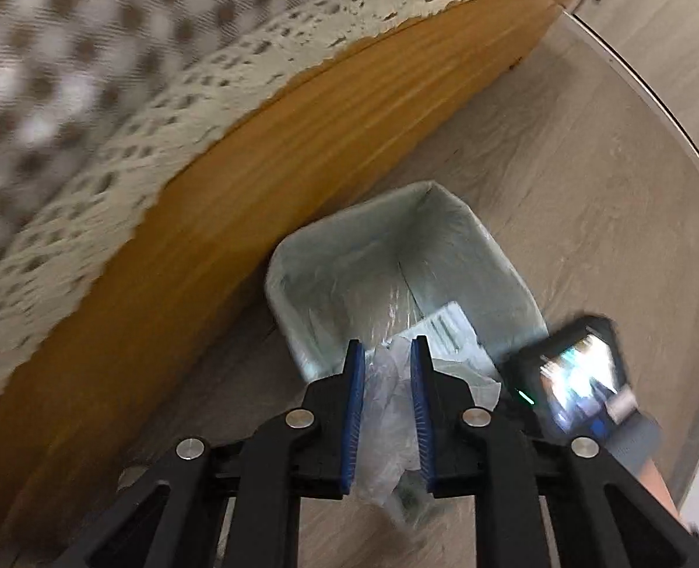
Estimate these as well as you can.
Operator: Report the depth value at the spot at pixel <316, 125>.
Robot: 16.8 centimeters
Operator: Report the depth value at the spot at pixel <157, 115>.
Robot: 7.9 centimeters
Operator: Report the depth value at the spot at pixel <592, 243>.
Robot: 56.7 centimeters
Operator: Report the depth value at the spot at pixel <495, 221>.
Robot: 53.9 centimeters
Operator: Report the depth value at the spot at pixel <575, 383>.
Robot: 19.2 centimeters
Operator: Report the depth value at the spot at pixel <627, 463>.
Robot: 15.9 centimeters
